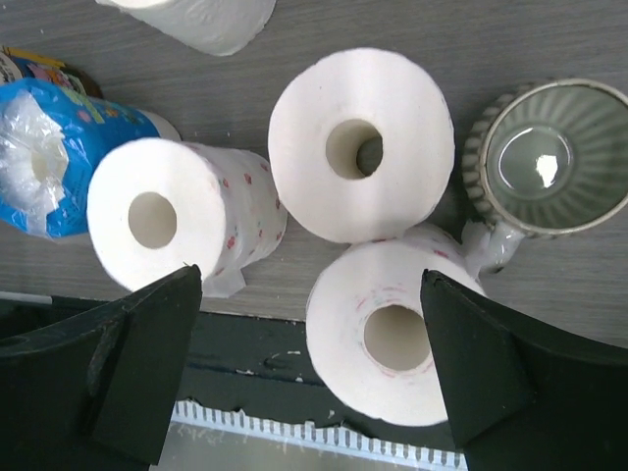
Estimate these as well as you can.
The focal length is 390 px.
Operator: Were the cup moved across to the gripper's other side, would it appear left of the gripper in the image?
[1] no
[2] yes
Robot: 2
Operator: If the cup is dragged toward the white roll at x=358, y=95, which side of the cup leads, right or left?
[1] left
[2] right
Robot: 1
